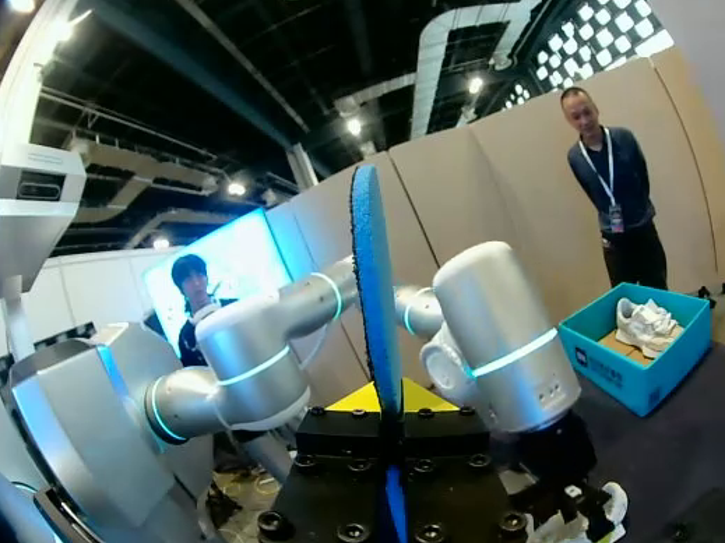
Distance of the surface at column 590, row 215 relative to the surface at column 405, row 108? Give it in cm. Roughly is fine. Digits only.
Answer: 504
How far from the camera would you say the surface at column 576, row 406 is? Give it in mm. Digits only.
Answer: 521
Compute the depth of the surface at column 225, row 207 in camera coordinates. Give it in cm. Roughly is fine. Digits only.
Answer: 544
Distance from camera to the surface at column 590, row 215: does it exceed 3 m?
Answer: Nope.
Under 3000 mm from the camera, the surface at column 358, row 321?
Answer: Yep.
